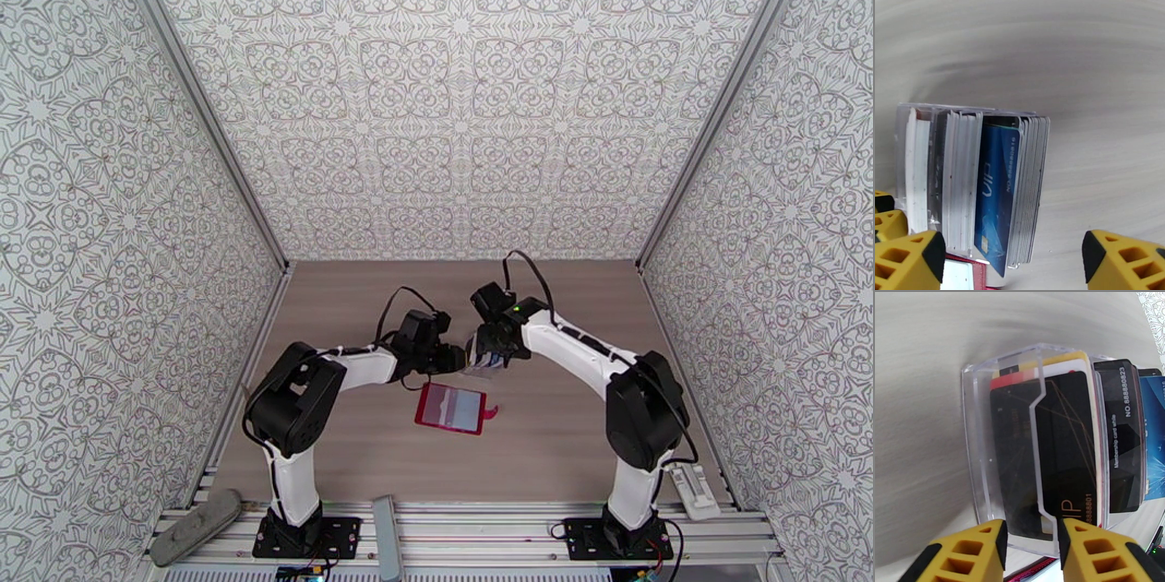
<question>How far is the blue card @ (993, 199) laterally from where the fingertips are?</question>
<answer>1.5 cm left.</answer>
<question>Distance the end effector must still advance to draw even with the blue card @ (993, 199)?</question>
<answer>Approximately 2.9 cm.</answer>
